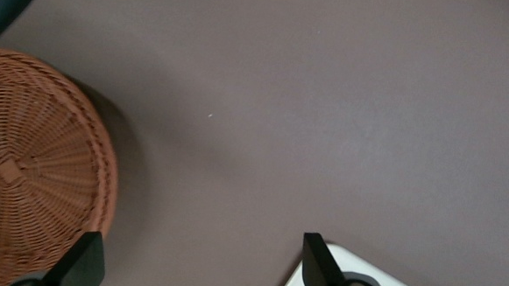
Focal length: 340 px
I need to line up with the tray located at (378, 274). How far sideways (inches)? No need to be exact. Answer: Right by 8in
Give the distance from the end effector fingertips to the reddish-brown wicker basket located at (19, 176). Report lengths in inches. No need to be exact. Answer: Approx. 14in
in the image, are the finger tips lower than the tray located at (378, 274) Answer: No
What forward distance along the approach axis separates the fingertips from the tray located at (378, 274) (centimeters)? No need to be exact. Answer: Approx. 24cm
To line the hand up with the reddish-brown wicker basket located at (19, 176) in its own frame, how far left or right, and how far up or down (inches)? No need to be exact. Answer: Left by 10in, down by 2in
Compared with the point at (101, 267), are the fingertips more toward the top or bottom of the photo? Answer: Top
